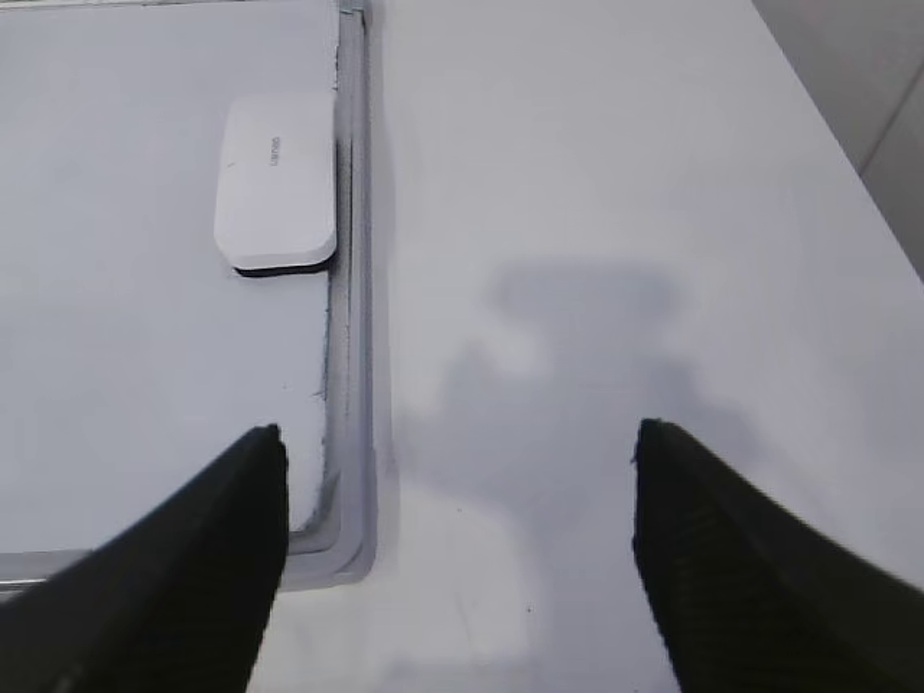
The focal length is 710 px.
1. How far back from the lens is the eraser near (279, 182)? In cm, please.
Approximately 37.7 cm.
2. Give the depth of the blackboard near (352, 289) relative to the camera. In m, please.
Approximately 0.373 m.
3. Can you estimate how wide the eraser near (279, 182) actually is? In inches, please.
Approximately 2.4 in.
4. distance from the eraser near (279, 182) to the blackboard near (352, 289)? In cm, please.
Approximately 6.9 cm.
